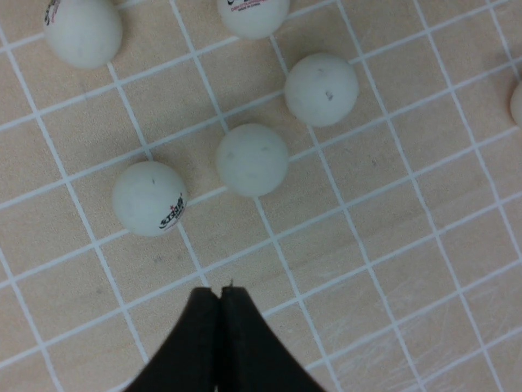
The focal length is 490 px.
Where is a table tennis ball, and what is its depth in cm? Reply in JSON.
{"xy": [83, 30], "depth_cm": 24.3}
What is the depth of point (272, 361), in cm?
8.2
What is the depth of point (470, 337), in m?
0.308
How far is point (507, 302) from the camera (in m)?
0.312
